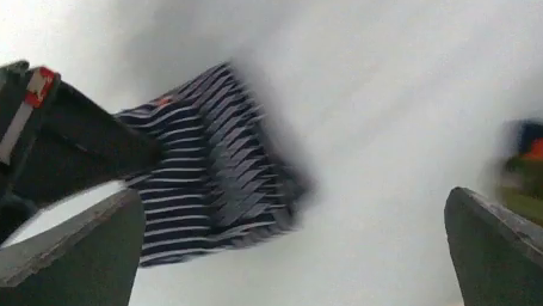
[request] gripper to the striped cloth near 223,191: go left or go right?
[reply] left
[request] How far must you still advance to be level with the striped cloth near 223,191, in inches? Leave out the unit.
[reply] 3.6
